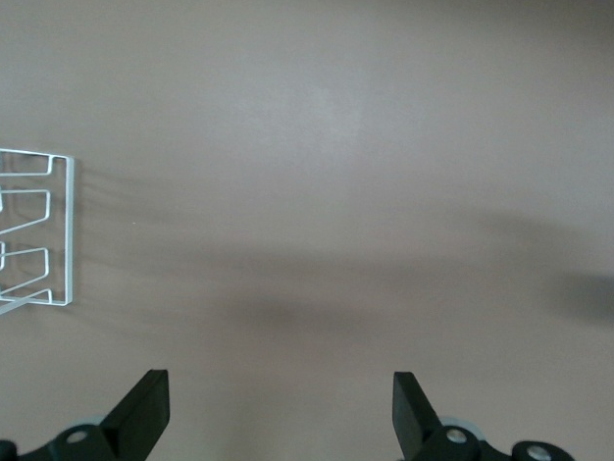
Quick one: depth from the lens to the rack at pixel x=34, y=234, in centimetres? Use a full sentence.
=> The range from the camera to the rack at pixel x=34, y=234 is 57.2 cm.
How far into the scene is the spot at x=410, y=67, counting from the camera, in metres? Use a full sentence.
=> The camera is separated from the spot at x=410, y=67 by 0.533 m.
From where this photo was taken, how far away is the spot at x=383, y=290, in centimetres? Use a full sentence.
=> From where the picture was taken, the spot at x=383, y=290 is about 58.0 cm away.
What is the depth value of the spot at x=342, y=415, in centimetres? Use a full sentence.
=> The spot at x=342, y=415 appears at a camera distance of 61.0 cm.
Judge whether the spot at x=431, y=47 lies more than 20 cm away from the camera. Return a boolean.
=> True
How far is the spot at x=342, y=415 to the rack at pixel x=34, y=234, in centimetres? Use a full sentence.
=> Taking depth into account, the spot at x=342, y=415 and the rack at pixel x=34, y=234 are 55.6 cm apart.
